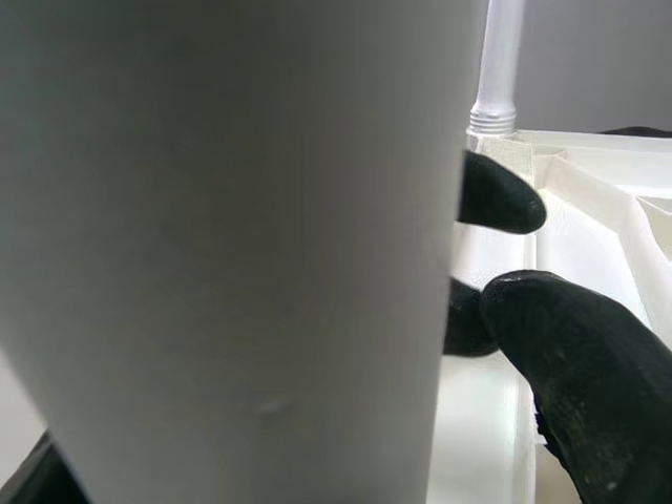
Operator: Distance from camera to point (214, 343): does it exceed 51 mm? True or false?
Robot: True.
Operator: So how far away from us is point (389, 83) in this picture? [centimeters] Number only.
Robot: 7.9
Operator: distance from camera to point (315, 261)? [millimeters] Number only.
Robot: 67
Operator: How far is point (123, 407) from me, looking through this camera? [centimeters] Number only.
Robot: 6.5
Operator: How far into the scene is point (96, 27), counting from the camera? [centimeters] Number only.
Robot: 4.8
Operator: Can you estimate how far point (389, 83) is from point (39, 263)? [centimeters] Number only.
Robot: 6.6
